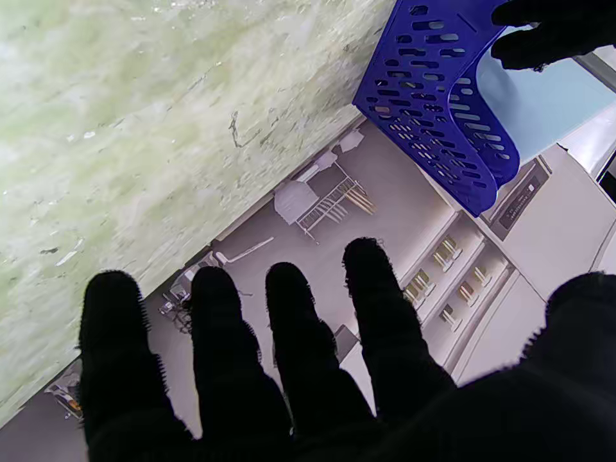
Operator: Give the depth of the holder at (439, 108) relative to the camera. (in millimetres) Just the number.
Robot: 512
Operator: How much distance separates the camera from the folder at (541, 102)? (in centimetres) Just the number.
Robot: 53.8
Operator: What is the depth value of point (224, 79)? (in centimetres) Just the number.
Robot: 28.0
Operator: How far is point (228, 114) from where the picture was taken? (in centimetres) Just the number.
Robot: 32.4
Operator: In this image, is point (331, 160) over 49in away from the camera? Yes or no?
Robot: no
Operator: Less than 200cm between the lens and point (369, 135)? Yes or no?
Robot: yes
